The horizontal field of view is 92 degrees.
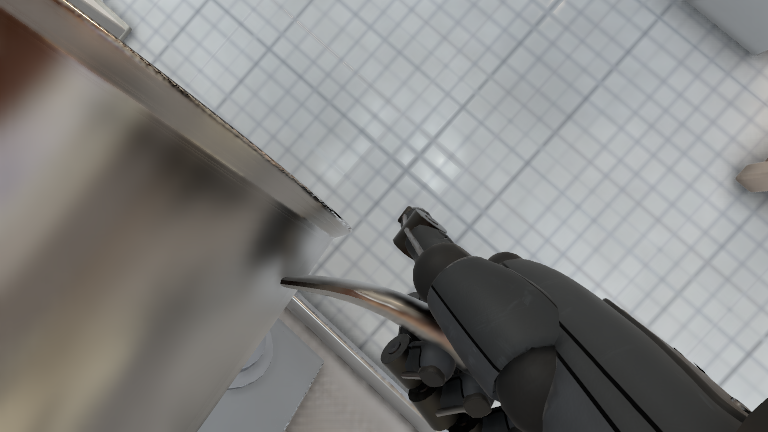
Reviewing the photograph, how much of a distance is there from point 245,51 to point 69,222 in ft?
1.787

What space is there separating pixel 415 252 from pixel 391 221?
1.294ft

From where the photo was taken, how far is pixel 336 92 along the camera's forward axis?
52.1 cm

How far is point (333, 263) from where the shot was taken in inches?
20.36

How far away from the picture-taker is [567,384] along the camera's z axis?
0.065m

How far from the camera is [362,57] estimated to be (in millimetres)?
520

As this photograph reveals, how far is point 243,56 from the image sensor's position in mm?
530

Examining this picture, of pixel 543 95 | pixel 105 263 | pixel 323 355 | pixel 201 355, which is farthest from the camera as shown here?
pixel 543 95

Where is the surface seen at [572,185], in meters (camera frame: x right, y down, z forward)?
(0.254, -0.041, 0.501)

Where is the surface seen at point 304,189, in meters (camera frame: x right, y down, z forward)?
(-0.018, -0.006, 0.085)

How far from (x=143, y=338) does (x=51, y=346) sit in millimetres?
14

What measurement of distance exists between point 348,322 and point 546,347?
1.519ft

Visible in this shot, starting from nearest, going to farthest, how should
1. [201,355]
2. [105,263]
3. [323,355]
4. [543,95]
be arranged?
[105,263] → [201,355] → [323,355] → [543,95]

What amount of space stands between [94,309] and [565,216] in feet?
1.723

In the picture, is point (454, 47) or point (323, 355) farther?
point (454, 47)

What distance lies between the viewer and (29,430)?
0.067 metres

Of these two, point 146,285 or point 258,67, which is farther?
point 258,67

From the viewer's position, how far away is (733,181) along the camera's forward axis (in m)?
0.489

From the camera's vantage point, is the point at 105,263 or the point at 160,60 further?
the point at 160,60

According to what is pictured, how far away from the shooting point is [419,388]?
0.381ft

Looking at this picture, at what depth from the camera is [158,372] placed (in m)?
0.082

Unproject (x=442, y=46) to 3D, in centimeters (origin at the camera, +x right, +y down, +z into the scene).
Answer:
(8.1, -23.4, 51.4)
